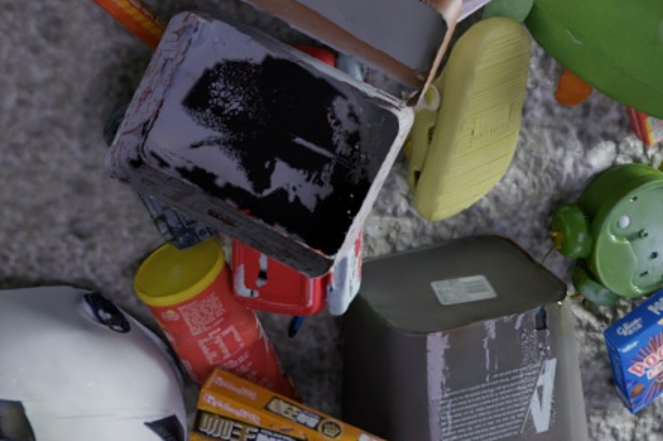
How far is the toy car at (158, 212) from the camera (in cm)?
102.3
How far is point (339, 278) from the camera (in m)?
1.112
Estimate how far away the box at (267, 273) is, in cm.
104.4
